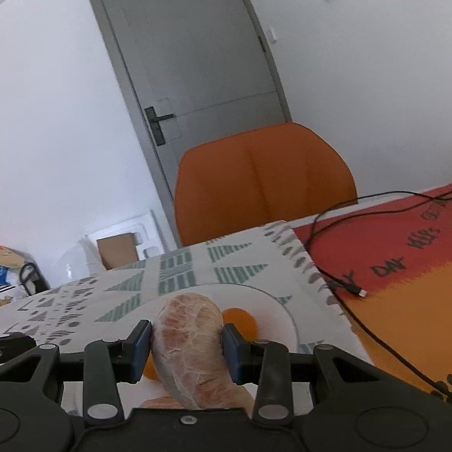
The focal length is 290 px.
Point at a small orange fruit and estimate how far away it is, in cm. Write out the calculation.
Location: (242, 316)
Edge pixels: (225, 309), (258, 334)
Apparent size = √((258 − 225)² + (334 − 309)²) = 41 px
Physical size ≈ 3.7 cm
Depth = focal length × physical size / apparent size = 290 × 3.7 / 41 = 26.2 cm
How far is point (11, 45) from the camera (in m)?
1.237
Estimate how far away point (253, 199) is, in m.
0.741
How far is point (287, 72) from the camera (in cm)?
125.9
